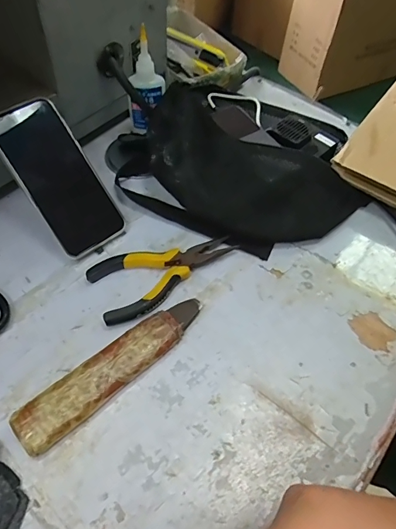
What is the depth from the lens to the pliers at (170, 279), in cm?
41.6
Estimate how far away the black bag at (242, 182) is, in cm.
45.7
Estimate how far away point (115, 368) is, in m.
0.35
